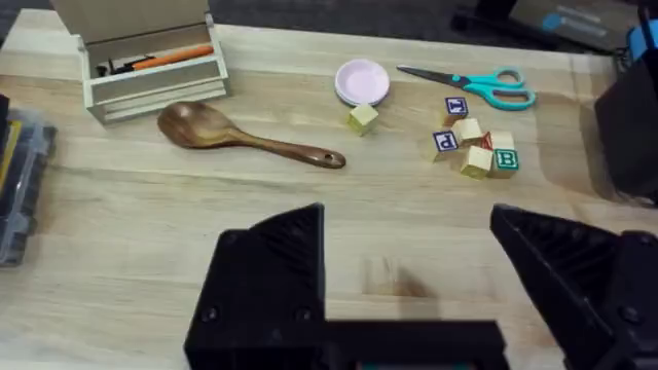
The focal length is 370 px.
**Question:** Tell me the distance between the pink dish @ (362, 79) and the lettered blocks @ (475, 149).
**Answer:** 19.5 cm

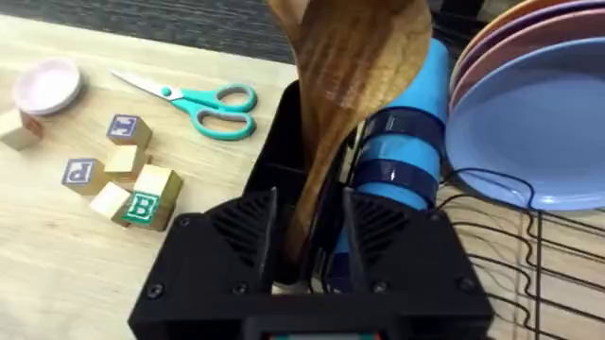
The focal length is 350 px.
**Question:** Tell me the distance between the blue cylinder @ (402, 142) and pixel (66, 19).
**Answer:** 213.9 cm

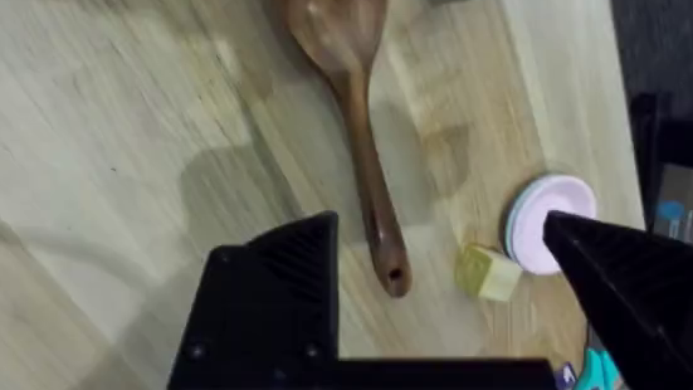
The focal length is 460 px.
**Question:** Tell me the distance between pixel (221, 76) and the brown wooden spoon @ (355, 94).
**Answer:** 7.6 cm

